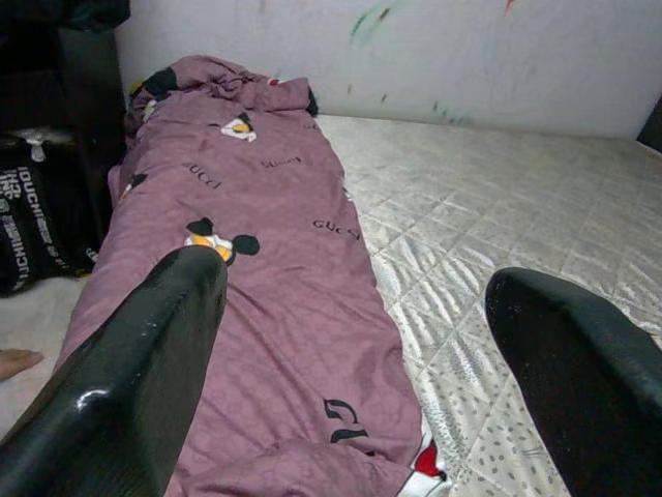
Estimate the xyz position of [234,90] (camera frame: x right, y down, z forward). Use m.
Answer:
(-0.267, -0.418, 1.142)

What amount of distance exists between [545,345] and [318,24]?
128.5cm

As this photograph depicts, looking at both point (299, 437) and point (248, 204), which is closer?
point (299, 437)

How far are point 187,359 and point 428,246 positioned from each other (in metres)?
0.743

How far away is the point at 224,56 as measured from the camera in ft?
3.891

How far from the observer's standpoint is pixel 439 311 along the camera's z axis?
2.141 ft

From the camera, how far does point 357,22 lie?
120.7 centimetres

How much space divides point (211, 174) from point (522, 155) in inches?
37.12

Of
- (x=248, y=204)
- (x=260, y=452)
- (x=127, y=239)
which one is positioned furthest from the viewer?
(x=248, y=204)

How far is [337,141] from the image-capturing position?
3.770ft

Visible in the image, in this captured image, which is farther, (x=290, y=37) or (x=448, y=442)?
(x=290, y=37)

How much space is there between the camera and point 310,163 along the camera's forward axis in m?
0.938

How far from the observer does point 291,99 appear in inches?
45.78

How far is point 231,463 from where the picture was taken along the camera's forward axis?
369 mm

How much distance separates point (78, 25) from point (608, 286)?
1.102 meters

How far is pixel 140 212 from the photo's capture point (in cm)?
72.2

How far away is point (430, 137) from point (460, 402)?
0.937 metres

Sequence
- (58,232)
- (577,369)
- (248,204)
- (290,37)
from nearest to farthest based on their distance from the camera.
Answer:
(577,369) → (248,204) → (58,232) → (290,37)

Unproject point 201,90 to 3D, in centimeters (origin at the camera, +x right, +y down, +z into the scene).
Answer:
(-35.2, -41.1, 112.3)

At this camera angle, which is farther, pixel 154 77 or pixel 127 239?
pixel 154 77

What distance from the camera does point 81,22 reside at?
78.8cm

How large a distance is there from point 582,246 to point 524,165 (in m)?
0.416

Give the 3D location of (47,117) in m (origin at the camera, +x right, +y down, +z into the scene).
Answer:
(-0.600, -0.266, 0.882)
